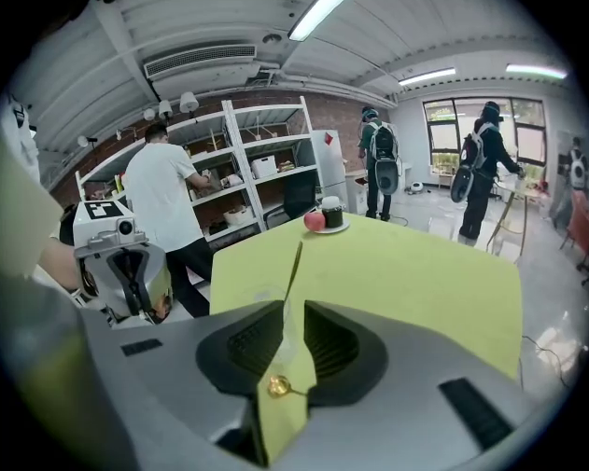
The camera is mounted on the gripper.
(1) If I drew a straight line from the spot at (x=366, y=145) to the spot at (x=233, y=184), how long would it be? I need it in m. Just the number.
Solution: 1.73
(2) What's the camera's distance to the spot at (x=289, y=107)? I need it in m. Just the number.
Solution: 1.37
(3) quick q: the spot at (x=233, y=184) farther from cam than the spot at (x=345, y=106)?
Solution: No.
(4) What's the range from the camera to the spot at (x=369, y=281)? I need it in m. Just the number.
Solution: 0.26
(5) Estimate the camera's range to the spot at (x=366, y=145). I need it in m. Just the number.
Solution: 1.54
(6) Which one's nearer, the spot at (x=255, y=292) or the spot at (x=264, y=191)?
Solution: spot at (x=255, y=292)
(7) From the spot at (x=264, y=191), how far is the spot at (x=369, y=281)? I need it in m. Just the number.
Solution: 2.12
